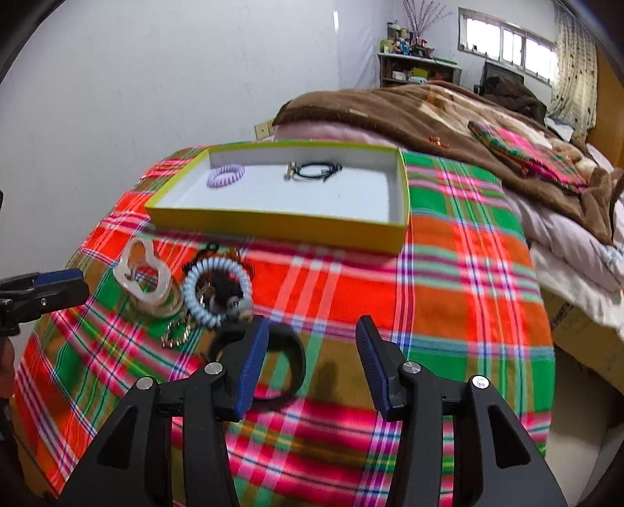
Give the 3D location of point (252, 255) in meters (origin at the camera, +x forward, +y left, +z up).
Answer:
(0.204, 0.050, 0.006)

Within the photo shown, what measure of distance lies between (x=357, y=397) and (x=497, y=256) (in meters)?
0.180

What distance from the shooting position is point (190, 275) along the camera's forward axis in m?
0.168

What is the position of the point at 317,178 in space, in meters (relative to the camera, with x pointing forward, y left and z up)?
(0.271, -0.009, 0.099)

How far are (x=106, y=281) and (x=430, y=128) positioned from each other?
2.254 ft

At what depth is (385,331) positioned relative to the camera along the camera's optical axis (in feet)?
0.489

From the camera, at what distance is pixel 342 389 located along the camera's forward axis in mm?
129

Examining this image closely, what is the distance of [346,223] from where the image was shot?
178 mm

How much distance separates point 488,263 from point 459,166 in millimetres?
194

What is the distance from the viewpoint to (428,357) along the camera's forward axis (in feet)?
0.435

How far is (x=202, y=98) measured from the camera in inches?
30.89

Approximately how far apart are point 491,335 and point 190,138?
1.136m

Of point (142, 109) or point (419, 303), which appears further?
point (142, 109)

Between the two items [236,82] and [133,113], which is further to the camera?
[236,82]

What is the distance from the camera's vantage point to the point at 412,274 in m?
0.176

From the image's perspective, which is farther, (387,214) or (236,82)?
(236,82)

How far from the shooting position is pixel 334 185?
0.862ft
